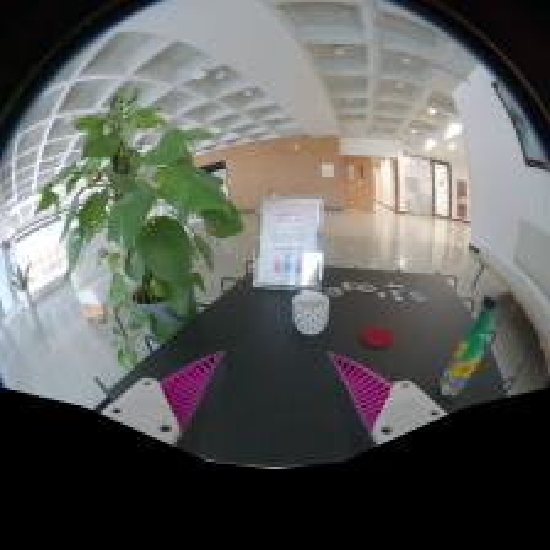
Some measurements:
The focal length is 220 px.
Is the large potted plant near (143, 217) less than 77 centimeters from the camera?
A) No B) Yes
B
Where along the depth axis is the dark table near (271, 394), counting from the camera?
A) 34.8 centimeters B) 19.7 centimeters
A
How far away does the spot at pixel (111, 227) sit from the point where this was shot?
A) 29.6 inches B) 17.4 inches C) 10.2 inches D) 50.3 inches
B
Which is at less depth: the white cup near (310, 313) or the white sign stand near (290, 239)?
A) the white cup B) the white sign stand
A
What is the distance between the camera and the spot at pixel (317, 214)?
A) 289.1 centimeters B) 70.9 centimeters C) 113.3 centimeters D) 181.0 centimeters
B
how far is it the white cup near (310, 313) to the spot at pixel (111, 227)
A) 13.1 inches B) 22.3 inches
B
